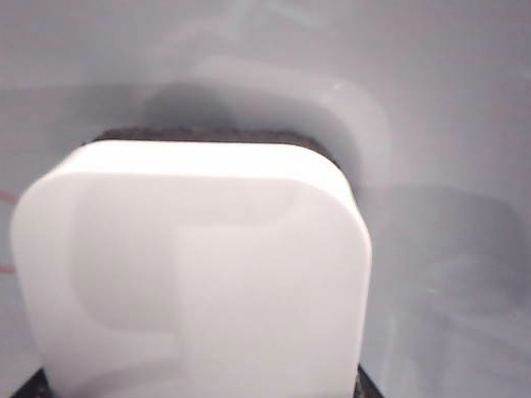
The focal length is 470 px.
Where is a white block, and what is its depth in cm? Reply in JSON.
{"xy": [193, 300], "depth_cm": 8.0}
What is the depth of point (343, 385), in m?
0.088
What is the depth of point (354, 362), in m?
0.086
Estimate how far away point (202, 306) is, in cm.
8.0
